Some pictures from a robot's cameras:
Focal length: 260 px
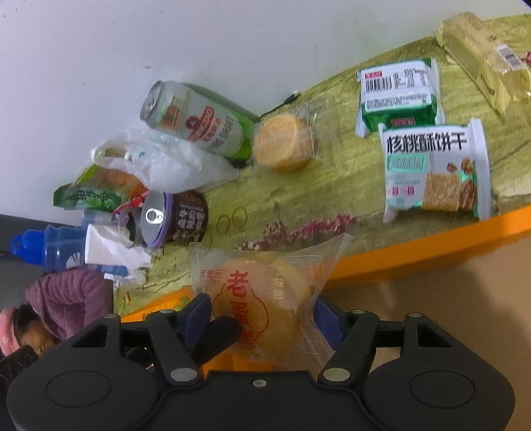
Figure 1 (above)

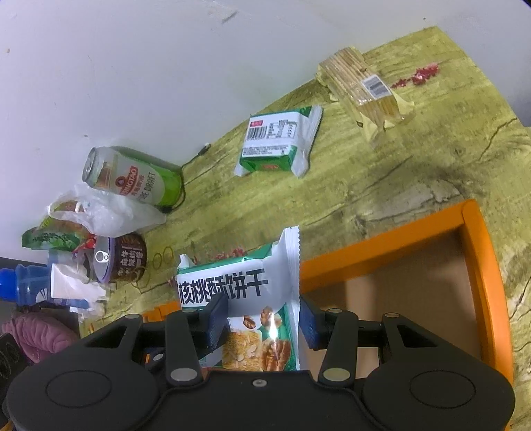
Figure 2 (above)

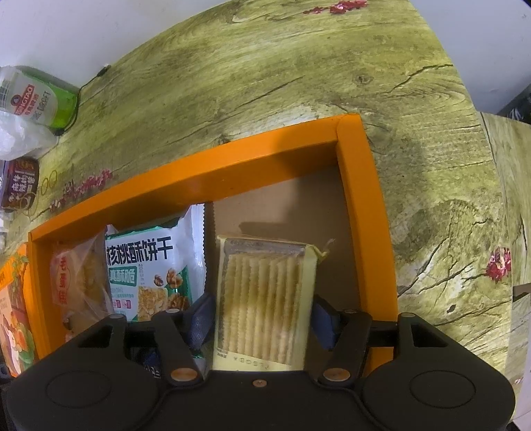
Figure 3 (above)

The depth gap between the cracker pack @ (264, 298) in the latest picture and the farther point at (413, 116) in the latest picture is 1.8 inches.
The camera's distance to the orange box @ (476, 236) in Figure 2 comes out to 5.4 inches.
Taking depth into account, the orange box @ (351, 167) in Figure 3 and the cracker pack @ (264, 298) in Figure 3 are 3.1 inches apart.
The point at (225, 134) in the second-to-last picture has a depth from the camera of 15.5 inches.
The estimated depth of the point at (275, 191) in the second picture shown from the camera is 12.3 inches.
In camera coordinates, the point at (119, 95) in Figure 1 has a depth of 11.2 inches.
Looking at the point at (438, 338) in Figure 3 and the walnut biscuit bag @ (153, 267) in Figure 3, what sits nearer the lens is the point at (438, 338) in Figure 3.
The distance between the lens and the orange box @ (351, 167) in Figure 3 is 5.0 inches.
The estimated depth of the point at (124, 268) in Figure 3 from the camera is 7.4 inches.
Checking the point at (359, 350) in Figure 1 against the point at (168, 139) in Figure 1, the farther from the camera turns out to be the point at (168, 139) in Figure 1.
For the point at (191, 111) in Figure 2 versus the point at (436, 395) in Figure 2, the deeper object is the point at (191, 111) in Figure 2.
